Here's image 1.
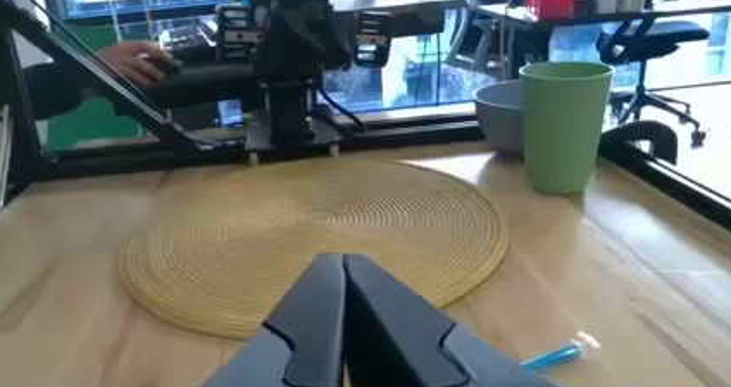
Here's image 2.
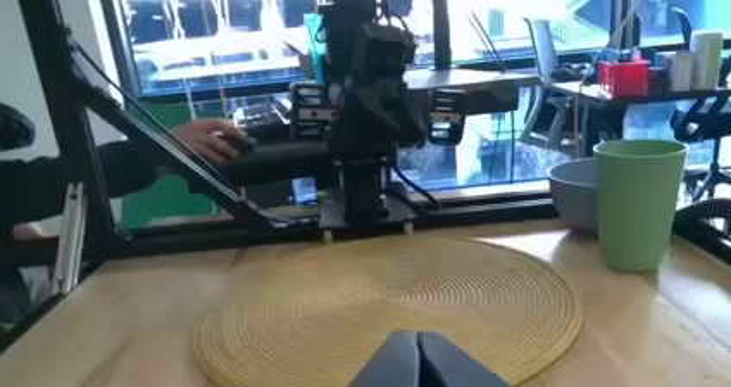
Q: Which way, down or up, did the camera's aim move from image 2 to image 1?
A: down
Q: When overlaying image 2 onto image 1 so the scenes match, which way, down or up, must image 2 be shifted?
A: up
